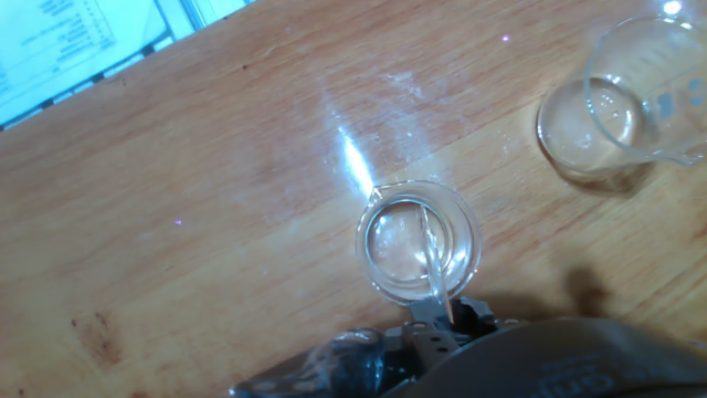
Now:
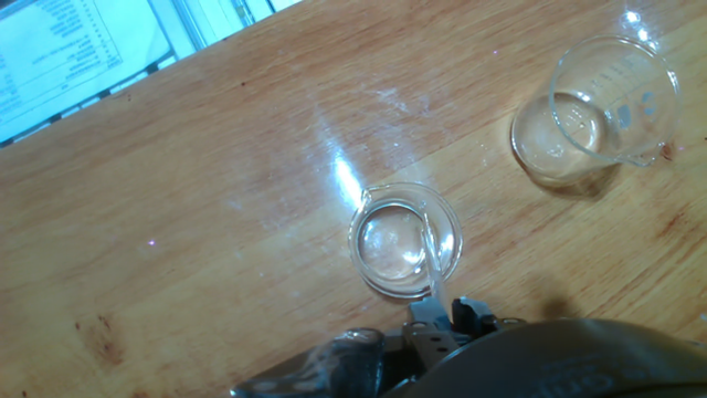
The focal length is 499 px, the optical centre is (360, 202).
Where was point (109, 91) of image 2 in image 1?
[103, 74]
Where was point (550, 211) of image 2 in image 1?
[578, 208]
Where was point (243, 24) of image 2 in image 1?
[245, 2]
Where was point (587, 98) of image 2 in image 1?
[623, 84]
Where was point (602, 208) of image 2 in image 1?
[635, 205]
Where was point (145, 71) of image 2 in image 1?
[140, 53]
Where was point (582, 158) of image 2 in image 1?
[614, 152]
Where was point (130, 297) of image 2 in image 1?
[128, 295]
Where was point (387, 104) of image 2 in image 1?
[400, 89]
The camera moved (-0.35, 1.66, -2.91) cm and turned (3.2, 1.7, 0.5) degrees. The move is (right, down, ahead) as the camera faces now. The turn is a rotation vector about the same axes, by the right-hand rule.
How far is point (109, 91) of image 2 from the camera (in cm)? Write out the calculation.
In image 1: (103, 74)
Lens distortion: small
With the camera's turn undone = (103, 74) rotated by (-3.2, -1.7, -0.5) degrees = (86, 104)
Shift in x = 86 − 109 = -23 px
Pixels from centre = 86 − 360 = -274 px
Depth = (focal length × move right − pixels from centre × move ahead) / shift = (499 × (-0.35) − (-274) × (-2.91)) / (-23) = (-174.65 − 797.34) / (-23) = -971.99 / (-23) = 42.3 cm
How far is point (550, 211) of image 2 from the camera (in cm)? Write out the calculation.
In image 1: (578, 208)
Lens distortion: small
With the camera's turn undone = (578, 208) rotated by (-3.2, -1.7, -0.5) degrees = (561, 234)
Shift in y = 234 − 211 = 23 px
Pixels from centre = 234 − 202 = 32 px
Depth = (focal length × move down − pixels from centre × move ahead) / shift = (499 × 1.66 − 32 × (-2.91)) / 23 = (828.34 − (-93.12)) / 23 = 921.46 / 23 = 40.1 cm
